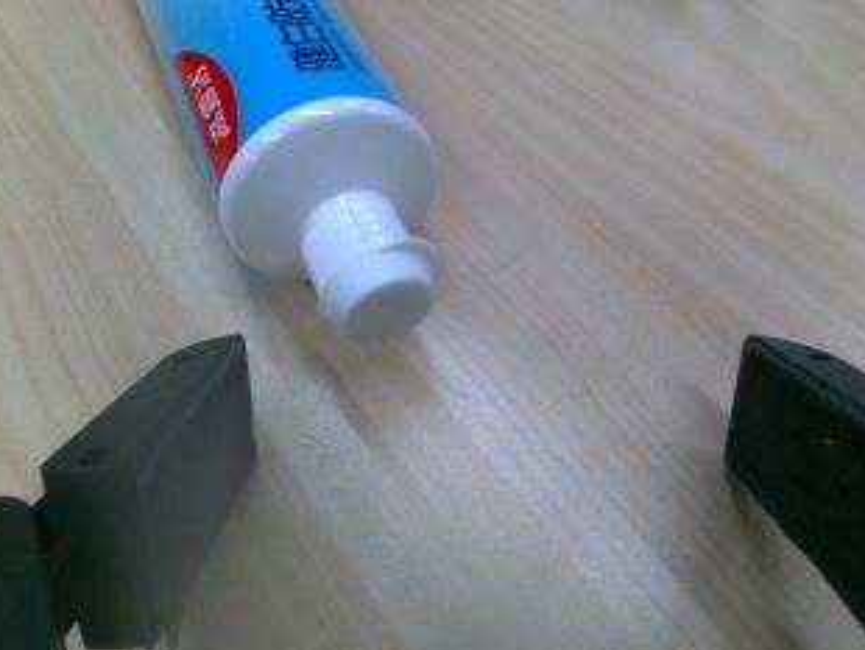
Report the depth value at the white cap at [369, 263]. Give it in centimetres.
approx. 9.4 centimetres

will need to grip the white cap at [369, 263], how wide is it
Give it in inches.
approx. 0.7 inches

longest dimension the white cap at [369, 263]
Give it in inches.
approx. 1.0 inches

